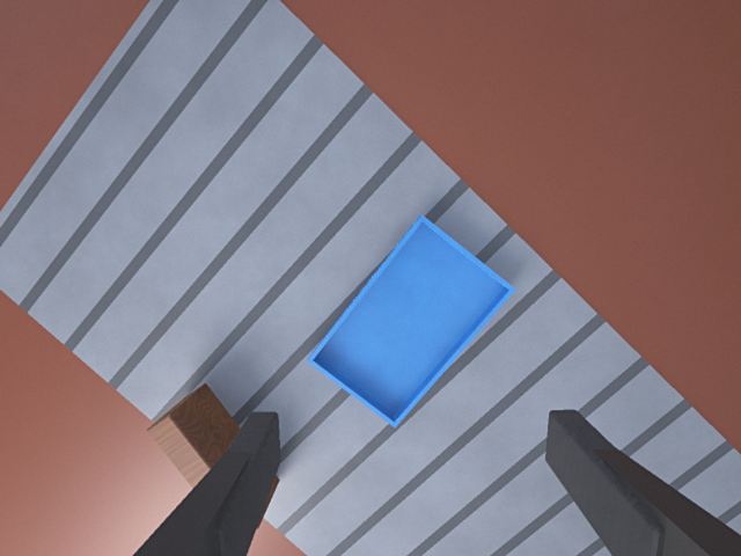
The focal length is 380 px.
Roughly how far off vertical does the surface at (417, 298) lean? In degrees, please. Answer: 90
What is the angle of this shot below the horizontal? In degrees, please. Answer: 80
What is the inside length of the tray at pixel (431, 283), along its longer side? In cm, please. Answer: 11.9
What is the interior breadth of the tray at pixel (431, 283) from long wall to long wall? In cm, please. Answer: 7.1
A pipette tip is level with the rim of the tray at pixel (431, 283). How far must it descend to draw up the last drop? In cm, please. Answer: 1.0
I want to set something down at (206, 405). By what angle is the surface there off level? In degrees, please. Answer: 90
